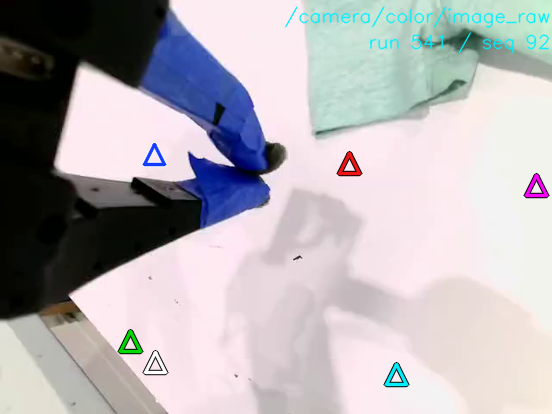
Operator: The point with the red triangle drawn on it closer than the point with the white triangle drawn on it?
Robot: yep
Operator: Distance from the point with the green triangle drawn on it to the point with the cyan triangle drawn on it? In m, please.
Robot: A string stretched from the point with the cyan triangle drawn on it to the point with the green triangle drawn on it would measure 0.192 metres.
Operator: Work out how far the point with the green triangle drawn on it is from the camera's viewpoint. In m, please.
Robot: The range from the camera to the point with the green triangle drawn on it is 0.261 metres.
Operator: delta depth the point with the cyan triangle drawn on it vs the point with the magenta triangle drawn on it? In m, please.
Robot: From the viewpoint, the point with the cyan triangle drawn on it is farther than the point with the magenta triangle drawn on it by approximately 0.022 metres.
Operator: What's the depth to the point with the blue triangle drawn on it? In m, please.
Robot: The distance between the lens and the point with the blue triangle drawn on it is 0.259 metres.
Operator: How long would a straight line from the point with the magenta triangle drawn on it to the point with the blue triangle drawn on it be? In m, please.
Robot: A string stretched from the point with the magenta triangle drawn on it to the point with the blue triangle drawn on it would measure 0.223 metres.
